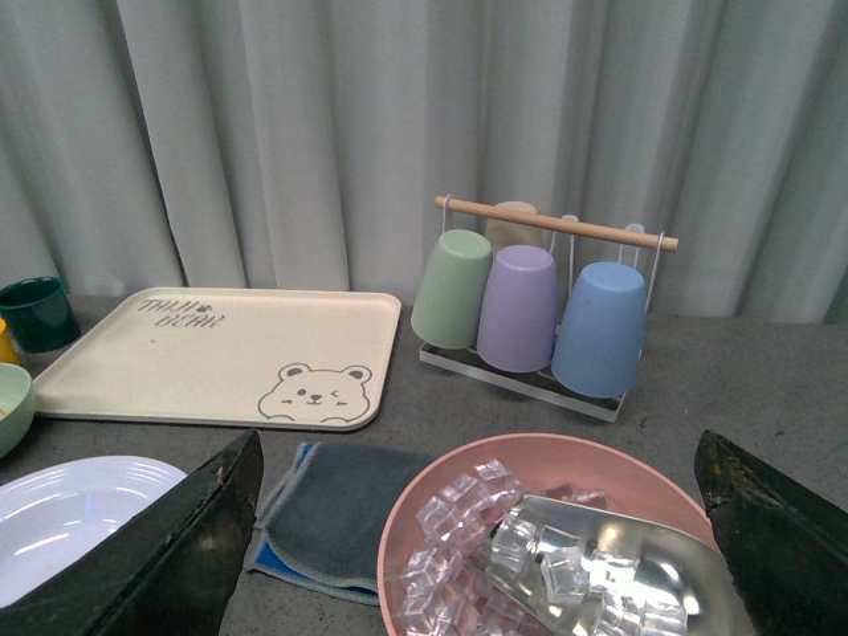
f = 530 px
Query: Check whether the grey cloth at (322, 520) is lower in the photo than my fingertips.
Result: Yes.
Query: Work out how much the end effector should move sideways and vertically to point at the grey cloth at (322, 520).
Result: 89 mm left, 270 mm down.
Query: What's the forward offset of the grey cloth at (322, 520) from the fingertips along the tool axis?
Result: 204 mm.
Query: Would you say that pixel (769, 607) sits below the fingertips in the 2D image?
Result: Yes.
